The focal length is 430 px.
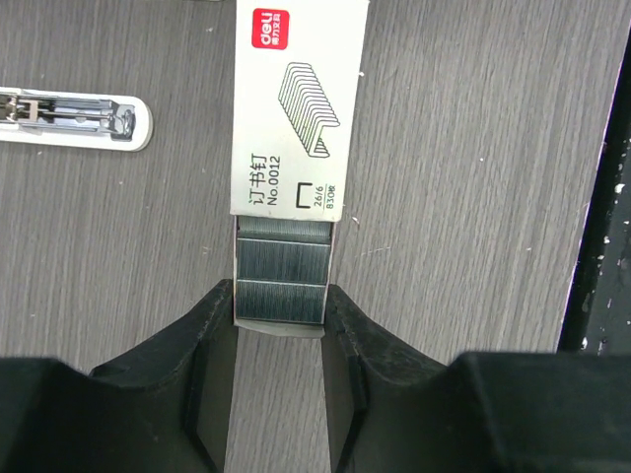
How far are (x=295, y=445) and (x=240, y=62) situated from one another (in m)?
0.210

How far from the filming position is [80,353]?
239mm

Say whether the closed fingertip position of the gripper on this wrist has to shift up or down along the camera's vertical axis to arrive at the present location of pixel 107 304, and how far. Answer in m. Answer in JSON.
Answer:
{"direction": "down", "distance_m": 0.020}

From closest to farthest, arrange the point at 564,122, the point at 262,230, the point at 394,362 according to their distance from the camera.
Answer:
the point at 394,362, the point at 262,230, the point at 564,122

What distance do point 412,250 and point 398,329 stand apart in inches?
1.70

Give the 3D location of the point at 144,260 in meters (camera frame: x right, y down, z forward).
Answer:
(-0.098, 0.014, 0.236)

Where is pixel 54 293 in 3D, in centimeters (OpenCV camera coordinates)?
(-15.3, 3.3, 23.8)

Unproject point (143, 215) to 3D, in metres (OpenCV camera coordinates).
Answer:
(-0.098, -0.012, 0.235)

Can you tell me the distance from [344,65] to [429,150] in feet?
0.458

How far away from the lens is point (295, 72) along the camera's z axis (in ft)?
0.328

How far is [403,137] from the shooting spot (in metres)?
0.229

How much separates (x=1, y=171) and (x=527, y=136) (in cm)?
29.5

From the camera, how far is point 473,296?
231mm

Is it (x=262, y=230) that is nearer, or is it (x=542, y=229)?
(x=262, y=230)

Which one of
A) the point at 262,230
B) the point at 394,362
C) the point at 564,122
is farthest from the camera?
the point at 564,122

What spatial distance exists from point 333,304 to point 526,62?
0.184m

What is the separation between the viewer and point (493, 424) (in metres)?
0.036

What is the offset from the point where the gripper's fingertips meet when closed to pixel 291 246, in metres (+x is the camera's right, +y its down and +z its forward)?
(0.006, -0.016, -0.027)

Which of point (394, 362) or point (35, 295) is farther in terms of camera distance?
point (35, 295)

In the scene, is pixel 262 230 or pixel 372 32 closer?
pixel 262 230

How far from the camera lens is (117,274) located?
9.32 inches

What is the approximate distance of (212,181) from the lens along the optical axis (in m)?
0.233

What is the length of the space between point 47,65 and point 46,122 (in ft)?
0.138

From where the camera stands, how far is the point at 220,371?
110mm

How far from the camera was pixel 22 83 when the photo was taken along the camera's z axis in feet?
0.768

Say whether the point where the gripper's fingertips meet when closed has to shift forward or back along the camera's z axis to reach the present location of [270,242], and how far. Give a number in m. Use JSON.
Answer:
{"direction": "back", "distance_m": 0.028}

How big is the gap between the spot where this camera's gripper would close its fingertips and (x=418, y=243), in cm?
10.8
